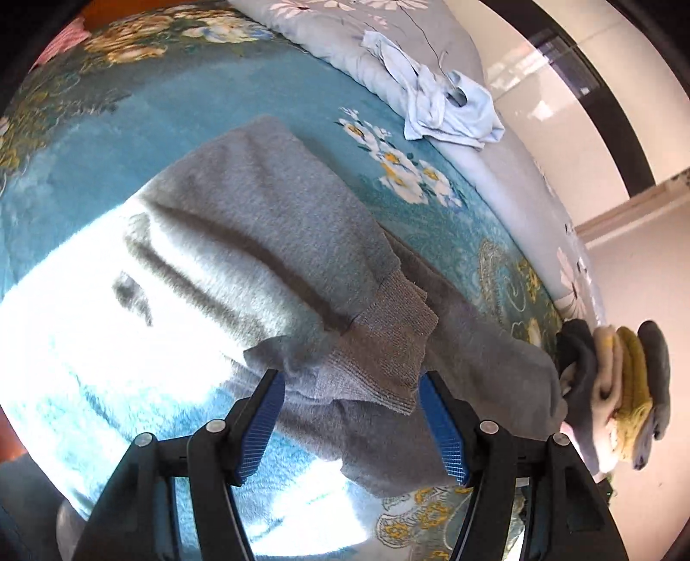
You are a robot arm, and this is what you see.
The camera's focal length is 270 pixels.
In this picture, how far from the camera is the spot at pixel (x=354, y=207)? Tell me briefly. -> 181 mm, roughly.
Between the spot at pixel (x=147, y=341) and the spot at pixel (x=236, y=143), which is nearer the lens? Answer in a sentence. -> The spot at pixel (x=147, y=341) is closer to the camera.
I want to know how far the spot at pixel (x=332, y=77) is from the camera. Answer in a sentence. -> That's 346 mm.
